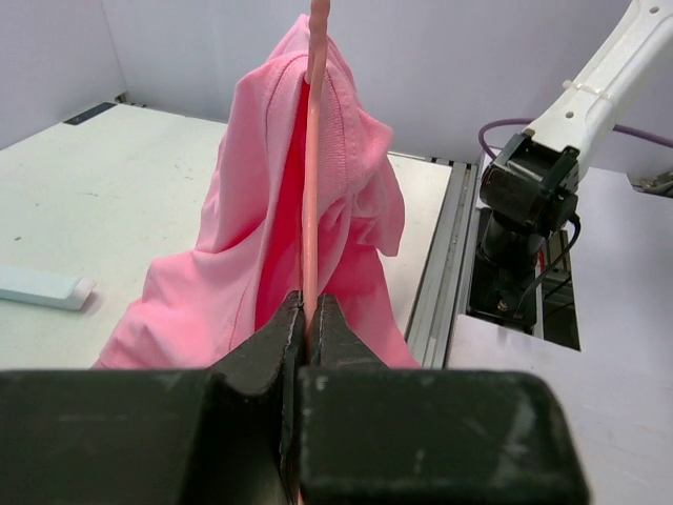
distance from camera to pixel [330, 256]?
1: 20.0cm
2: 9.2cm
1

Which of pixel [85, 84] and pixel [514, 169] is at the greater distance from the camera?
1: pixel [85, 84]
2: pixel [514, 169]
1

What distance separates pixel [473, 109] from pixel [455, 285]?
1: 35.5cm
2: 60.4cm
1

